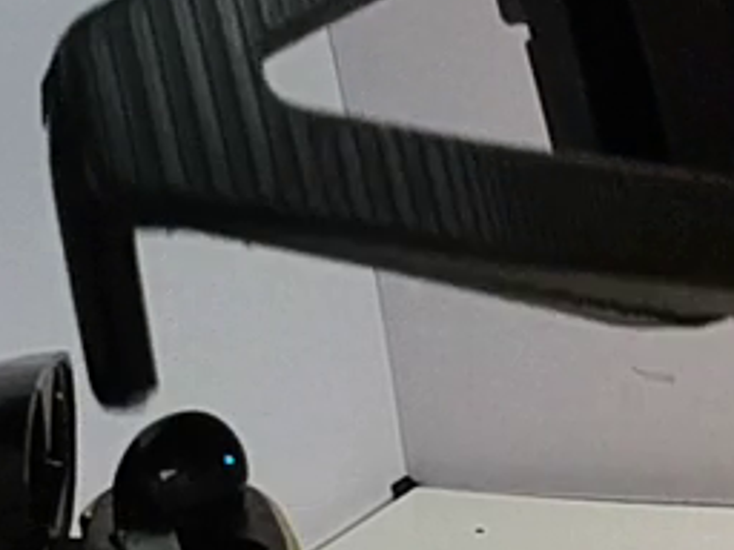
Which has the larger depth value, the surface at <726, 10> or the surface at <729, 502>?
surface at <729, 502>
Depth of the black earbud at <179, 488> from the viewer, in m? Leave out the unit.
0.095
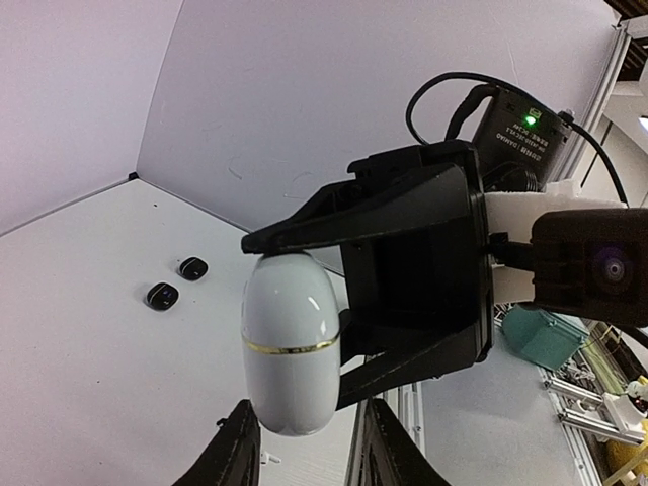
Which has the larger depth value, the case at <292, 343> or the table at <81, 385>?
table
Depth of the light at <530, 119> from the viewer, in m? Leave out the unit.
0.162
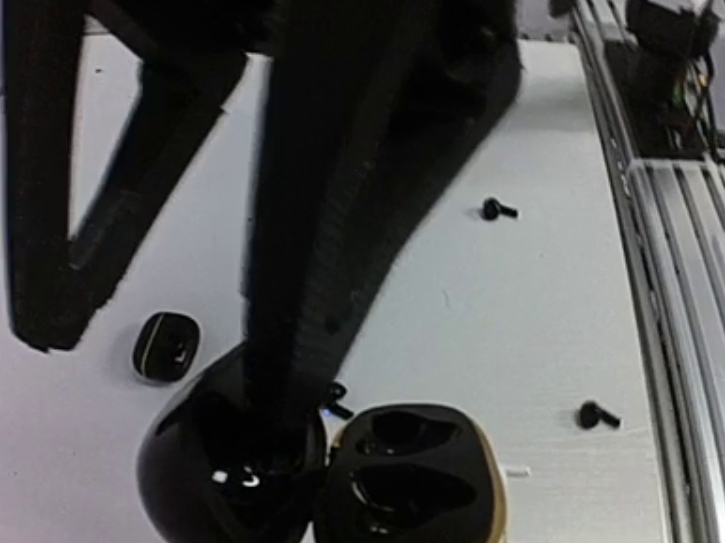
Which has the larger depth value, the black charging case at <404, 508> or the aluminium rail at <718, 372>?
aluminium rail
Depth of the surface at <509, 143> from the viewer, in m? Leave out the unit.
0.588
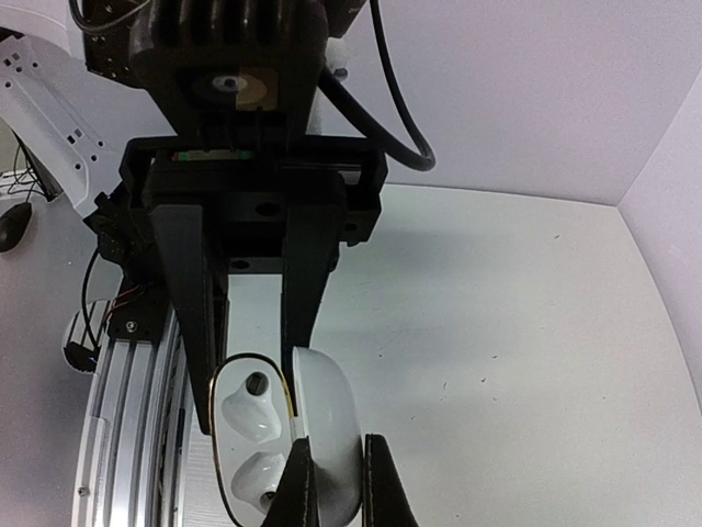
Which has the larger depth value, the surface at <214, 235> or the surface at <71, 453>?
surface at <71, 453>
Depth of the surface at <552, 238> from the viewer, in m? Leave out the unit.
0.542
